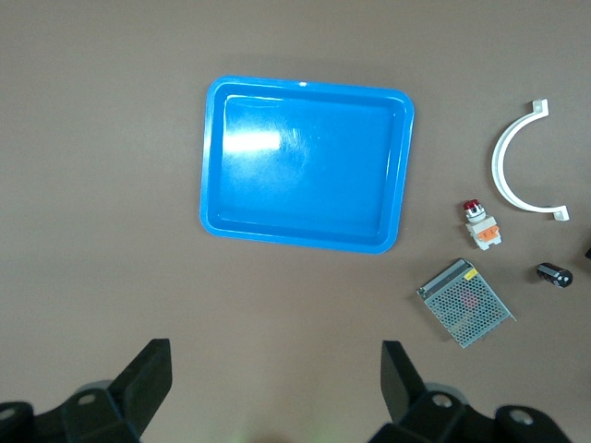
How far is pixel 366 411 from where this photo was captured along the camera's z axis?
673mm

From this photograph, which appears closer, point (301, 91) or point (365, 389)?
point (301, 91)

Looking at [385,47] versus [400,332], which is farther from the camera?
[400,332]

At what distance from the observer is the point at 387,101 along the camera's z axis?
0.564 m

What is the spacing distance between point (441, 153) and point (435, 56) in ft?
0.505

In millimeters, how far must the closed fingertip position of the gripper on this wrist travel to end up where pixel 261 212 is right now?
473

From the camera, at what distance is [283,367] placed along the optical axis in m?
0.670

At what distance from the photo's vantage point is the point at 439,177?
59.8 centimetres

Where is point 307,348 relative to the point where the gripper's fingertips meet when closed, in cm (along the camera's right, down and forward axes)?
(2.6, 16.5, 49.7)

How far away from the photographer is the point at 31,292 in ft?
2.234

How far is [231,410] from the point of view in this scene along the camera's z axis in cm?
69.2

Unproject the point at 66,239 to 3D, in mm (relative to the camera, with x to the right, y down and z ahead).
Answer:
(-430, 26, 660)

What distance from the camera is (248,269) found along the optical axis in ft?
2.117

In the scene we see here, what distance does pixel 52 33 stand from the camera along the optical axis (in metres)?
0.604

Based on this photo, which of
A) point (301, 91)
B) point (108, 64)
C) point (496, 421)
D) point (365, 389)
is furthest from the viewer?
point (365, 389)

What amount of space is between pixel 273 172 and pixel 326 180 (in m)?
0.091

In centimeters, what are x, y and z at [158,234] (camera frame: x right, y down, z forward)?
(-25.4, 1.7, 64.6)

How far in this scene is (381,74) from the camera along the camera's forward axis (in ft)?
1.899

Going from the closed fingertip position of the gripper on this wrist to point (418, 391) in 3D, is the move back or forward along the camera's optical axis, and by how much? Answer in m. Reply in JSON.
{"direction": "back", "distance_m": 0.050}

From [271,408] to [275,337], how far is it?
147 mm

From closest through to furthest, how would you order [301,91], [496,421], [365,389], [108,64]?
[496,421] < [301,91] < [108,64] < [365,389]

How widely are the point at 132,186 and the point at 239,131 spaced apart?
218mm

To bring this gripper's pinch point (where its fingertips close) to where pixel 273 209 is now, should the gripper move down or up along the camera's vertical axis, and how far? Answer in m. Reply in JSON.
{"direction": "up", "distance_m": 0.091}

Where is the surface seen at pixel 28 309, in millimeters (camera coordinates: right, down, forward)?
(-524, 163, 688)

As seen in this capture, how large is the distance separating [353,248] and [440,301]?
0.169 m

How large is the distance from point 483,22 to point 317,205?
0.389 metres

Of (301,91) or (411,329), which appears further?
(411,329)
